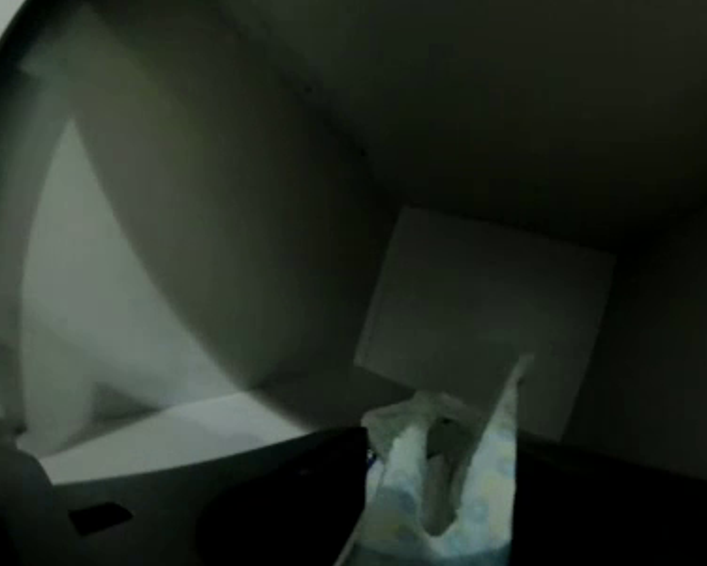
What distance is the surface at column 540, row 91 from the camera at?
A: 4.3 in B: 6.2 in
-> A
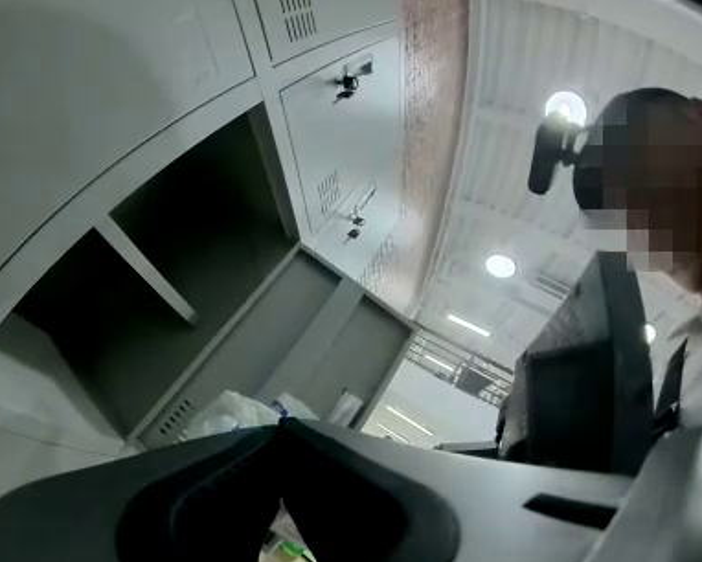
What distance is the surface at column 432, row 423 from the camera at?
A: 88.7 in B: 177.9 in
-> B
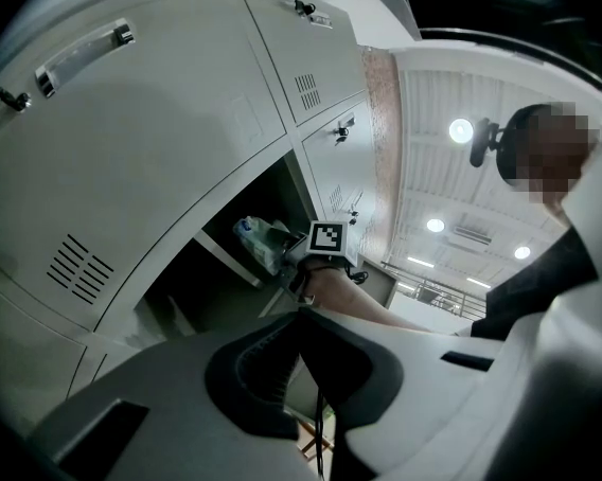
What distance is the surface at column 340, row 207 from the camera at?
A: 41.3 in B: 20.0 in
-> B
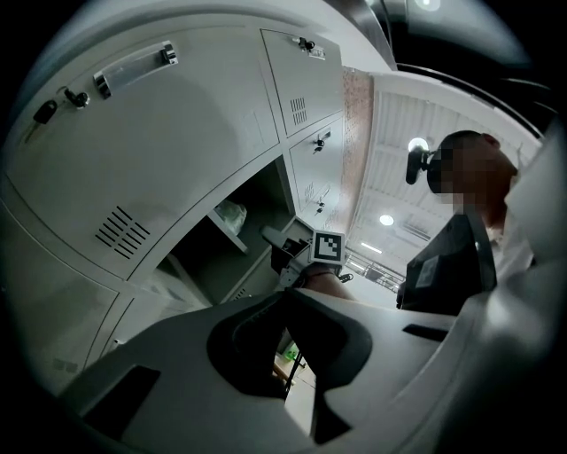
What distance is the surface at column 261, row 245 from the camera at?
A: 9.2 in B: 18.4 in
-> B
